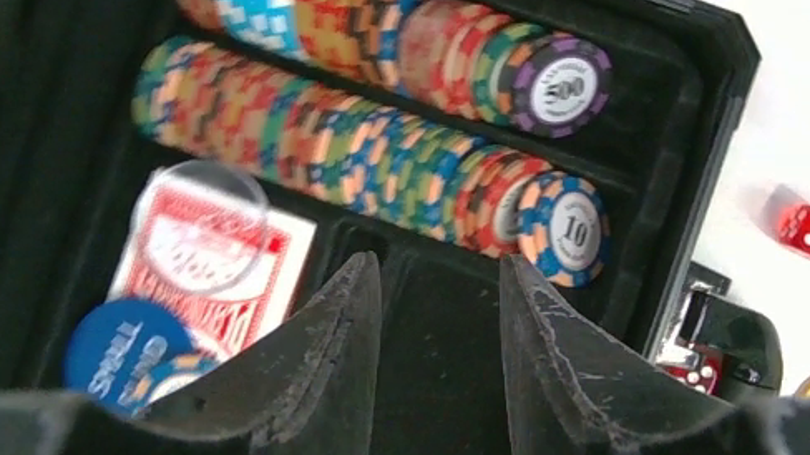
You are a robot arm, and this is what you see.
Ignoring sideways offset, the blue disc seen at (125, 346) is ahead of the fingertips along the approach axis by 3.8 cm.
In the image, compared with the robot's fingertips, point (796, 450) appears lower.
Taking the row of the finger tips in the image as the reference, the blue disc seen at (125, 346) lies below it.
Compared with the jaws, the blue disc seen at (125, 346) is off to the left.
